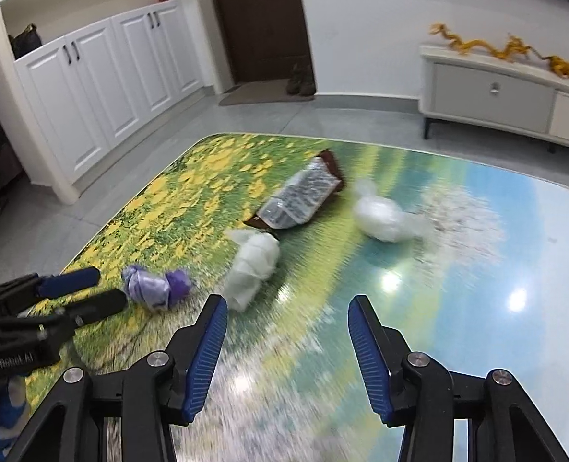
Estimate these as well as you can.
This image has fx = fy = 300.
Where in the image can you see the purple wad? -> column 157, row 283
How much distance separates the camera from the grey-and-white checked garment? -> This image doesn't seem to have a grey-and-white checked garment in it.
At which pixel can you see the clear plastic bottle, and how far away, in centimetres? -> I can't answer that: there isn't a clear plastic bottle in the photo.
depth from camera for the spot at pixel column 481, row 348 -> 15.9 cm
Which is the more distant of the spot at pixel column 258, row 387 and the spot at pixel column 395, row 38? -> The spot at pixel column 395, row 38
